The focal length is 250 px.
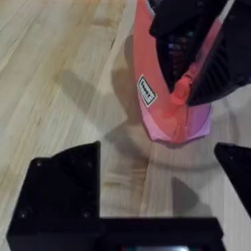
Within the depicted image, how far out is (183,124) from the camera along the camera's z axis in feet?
0.957

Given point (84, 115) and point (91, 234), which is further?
point (84, 115)

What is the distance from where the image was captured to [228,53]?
0.674ft

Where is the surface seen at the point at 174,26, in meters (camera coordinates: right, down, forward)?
(0.041, -0.085, 0.226)

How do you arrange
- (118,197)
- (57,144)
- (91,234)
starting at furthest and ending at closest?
(57,144) → (118,197) → (91,234)

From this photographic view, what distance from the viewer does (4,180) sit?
0.899 ft

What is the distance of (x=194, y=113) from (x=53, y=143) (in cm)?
16.9

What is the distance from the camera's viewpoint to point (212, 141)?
1.105 feet

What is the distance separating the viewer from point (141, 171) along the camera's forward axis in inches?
11.95

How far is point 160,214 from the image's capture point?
0.925ft

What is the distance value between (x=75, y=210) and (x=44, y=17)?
391 mm

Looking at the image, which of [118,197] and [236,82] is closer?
[236,82]

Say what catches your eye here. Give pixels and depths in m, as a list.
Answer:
- small white label (147, 90): 0.312 m

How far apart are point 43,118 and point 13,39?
153 millimetres

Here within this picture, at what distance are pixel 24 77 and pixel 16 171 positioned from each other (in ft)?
0.453

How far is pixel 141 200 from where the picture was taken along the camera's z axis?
28.6cm

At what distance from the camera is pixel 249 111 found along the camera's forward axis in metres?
0.369

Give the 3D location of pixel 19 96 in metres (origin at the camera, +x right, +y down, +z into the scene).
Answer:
(-0.143, -0.039, 0.331)
